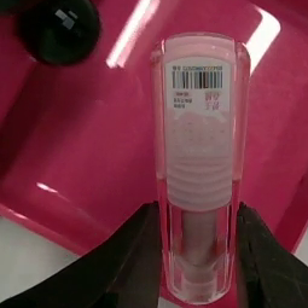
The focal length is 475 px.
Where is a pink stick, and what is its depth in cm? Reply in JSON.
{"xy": [203, 182], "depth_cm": 13.0}
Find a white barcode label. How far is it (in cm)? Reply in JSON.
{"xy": [197, 89], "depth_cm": 11.8}
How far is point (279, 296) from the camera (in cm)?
7.8
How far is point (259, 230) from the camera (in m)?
0.119
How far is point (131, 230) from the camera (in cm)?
12.0
